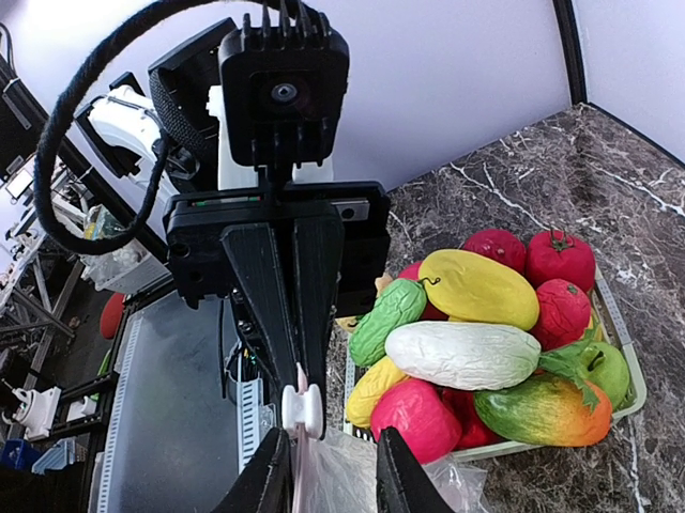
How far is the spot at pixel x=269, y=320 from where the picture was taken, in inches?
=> About 4.7 in from the camera.
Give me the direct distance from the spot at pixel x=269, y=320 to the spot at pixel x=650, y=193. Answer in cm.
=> I get 60.1 cm.
